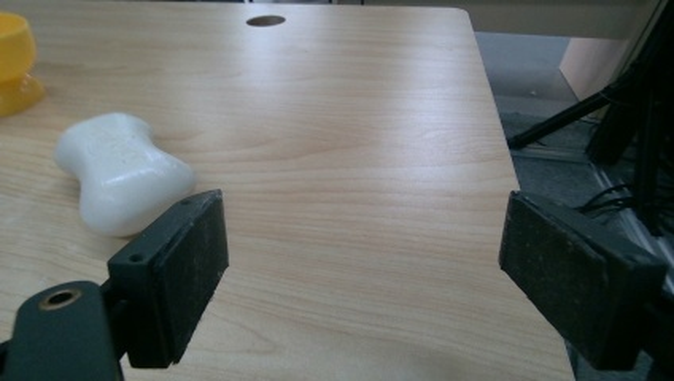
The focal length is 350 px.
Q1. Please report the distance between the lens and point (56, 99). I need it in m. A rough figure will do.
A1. Roughly 0.30 m.

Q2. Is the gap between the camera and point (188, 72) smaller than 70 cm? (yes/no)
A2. Yes.

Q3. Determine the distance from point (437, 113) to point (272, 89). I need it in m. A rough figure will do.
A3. Roughly 0.14 m.

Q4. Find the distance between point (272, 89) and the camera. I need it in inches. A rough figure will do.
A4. Roughly 12 in.

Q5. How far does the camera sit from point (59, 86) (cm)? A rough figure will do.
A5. Roughly 32 cm.

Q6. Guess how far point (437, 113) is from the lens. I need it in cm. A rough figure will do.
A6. Roughly 25 cm.

